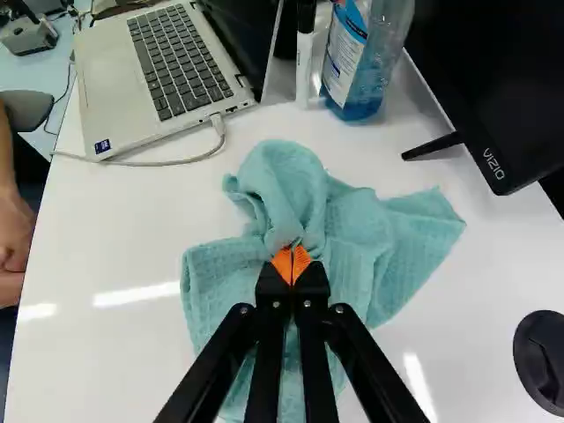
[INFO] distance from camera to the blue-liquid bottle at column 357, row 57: 21.3 cm.
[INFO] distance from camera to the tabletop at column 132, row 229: 23.0 cm.
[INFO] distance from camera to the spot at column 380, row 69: 22.4 cm.
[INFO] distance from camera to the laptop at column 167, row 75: 30.2 cm.
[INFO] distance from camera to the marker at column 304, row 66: 24.3 cm.
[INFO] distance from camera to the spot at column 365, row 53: 20.7 cm.
